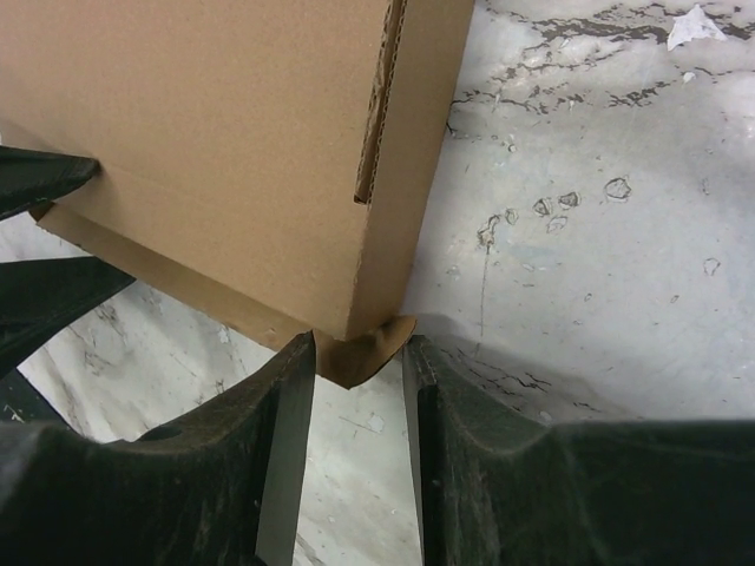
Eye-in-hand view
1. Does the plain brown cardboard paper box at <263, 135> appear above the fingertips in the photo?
Yes.
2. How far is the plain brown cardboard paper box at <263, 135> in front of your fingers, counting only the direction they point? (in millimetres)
It's 35 millimetres.
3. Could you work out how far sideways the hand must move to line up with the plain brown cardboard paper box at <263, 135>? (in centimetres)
I'd say 2.5 centimetres to the left.
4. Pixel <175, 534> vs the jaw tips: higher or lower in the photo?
In the photo, pixel <175, 534> appears lower than the jaw tips.
